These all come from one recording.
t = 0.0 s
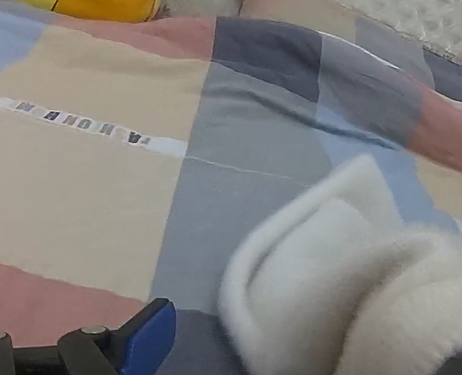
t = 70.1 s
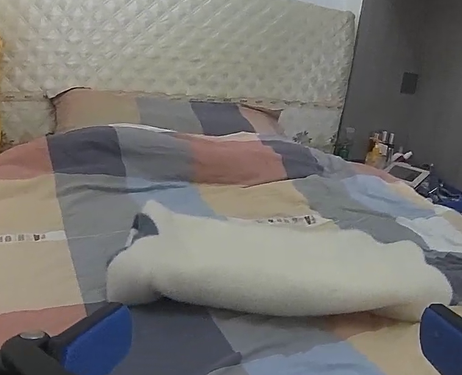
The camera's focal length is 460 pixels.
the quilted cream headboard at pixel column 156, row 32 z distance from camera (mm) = 1303
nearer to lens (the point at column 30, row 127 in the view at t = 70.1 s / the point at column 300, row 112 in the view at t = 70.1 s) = point at column 30, row 127 in the view at t = 70.1 s
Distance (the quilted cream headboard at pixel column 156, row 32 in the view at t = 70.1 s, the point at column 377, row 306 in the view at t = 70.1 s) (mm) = 1031
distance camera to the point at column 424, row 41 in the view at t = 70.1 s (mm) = 1741
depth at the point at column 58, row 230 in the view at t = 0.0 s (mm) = 258
